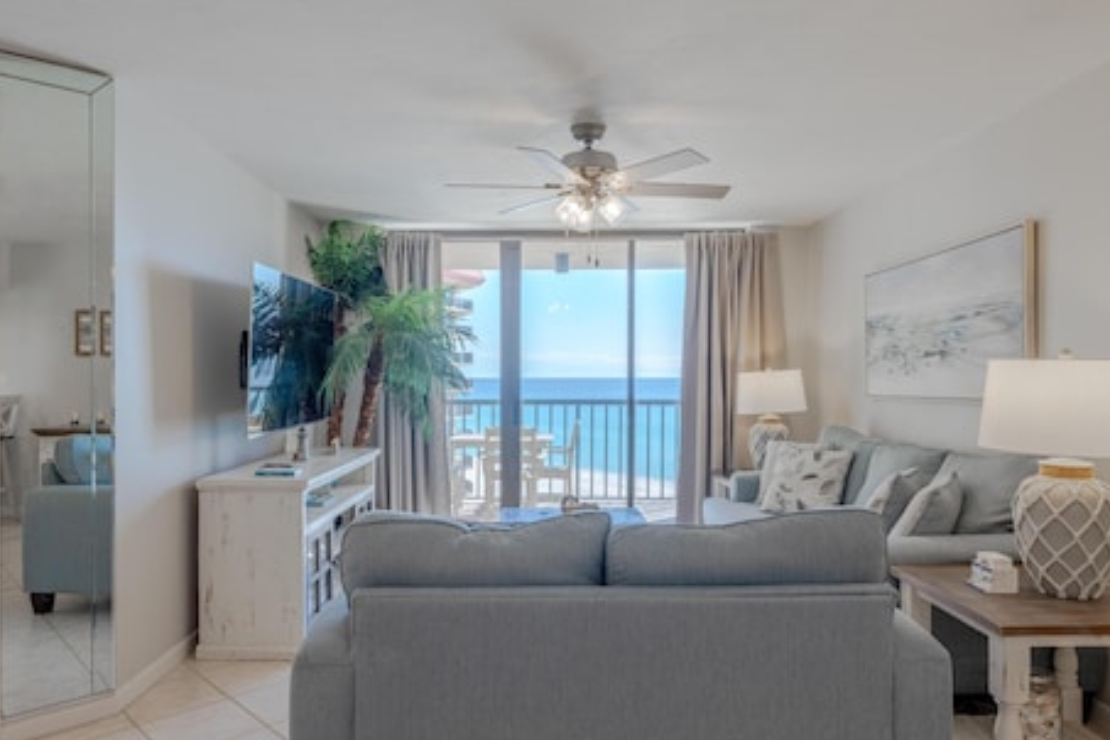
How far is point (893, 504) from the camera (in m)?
3.117
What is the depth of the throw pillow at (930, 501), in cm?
281.1
